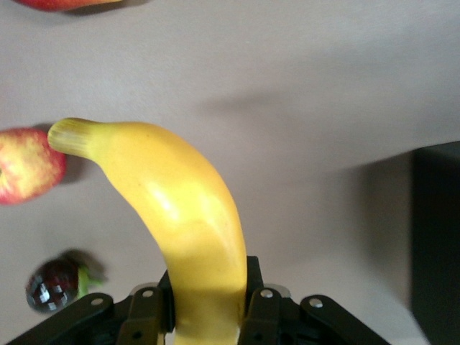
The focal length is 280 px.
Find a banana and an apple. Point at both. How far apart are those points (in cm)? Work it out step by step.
Banana: pixel (175, 190), depth ≈ 11.4 cm
Apple: pixel (32, 168), depth ≈ 24.6 cm
Gap in the image plane ≈ 15.5 cm
Depth gap = 24.6 - 11.4 = 13.2 cm
Total distance = √(gap in the image plane² + depth gap²) = √(15.5² + 13.2²) = 20.4 cm
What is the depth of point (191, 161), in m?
0.12
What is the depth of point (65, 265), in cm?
31.4
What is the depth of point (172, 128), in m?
0.29
